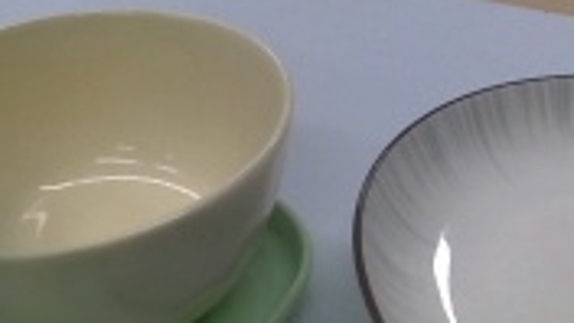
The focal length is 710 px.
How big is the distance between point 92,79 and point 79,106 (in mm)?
11

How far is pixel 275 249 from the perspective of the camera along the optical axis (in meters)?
0.232

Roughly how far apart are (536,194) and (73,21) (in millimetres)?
171

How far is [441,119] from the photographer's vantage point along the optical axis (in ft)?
0.810

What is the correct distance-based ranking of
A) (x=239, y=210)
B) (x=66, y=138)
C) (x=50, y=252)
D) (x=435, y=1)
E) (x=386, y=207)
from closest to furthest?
1. (x=50, y=252)
2. (x=239, y=210)
3. (x=386, y=207)
4. (x=66, y=138)
5. (x=435, y=1)

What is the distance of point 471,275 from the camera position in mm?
223

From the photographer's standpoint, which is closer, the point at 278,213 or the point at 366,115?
the point at 278,213

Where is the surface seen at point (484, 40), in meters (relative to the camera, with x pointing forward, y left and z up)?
(0.357, -0.098, 0.060)

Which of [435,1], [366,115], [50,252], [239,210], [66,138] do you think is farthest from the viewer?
[435,1]

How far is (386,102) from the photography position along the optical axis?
0.311m

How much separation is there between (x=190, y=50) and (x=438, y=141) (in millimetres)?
89

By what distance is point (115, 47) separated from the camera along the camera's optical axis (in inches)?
9.55

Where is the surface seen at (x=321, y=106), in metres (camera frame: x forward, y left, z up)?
(0.309, -0.014, 0.024)

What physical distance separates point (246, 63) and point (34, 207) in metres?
0.090

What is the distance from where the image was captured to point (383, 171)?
224 mm

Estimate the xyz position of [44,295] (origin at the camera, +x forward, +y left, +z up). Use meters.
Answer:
(0.159, 0.055, -0.030)

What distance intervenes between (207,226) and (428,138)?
10.2cm

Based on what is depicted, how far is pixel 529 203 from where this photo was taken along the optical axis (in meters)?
0.249

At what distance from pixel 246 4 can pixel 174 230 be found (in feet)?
0.845

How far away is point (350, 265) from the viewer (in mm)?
232

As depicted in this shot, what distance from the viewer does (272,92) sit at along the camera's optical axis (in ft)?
0.689

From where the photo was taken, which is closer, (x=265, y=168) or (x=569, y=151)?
(x=265, y=168)
